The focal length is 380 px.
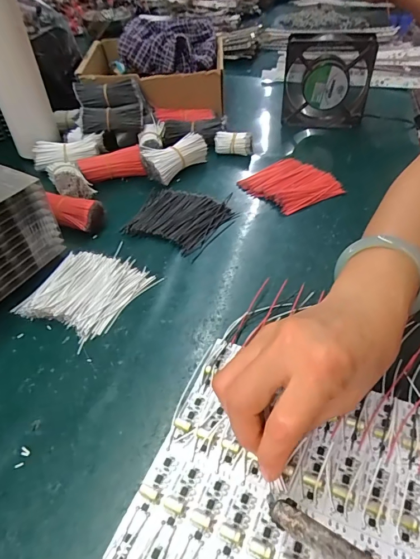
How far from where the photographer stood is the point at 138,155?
0.497m

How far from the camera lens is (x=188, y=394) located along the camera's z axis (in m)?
0.283

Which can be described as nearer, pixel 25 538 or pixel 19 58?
pixel 25 538

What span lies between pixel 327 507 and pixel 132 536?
0.116 meters

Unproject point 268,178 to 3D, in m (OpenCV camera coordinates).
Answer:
(0.074, -0.128, 0.486)

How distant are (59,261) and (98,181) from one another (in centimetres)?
15.1

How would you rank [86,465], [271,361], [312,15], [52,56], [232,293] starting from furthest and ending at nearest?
[312,15]
[52,56]
[232,293]
[86,465]
[271,361]

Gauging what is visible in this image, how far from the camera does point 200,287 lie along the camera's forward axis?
367 mm

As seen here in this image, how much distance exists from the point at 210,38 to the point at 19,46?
283 millimetres

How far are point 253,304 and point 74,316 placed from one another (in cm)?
15.9

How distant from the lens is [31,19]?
548mm

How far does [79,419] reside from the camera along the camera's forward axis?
0.898ft

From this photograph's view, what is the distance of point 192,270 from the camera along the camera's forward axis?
384 millimetres

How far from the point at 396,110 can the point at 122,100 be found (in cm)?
48.6

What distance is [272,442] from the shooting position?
0.208 m

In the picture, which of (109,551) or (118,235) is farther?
(118,235)

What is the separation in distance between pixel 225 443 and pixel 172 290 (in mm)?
157

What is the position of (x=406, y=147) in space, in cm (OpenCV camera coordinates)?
(31.6, -21.4, 61.4)

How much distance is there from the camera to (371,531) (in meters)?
0.218

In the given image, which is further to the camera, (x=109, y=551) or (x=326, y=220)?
(x=326, y=220)

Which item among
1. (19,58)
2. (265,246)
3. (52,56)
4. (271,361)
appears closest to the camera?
(271,361)

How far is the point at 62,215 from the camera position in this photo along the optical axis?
424 mm

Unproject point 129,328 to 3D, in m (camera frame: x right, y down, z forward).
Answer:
(-0.070, 0.043, 0.333)
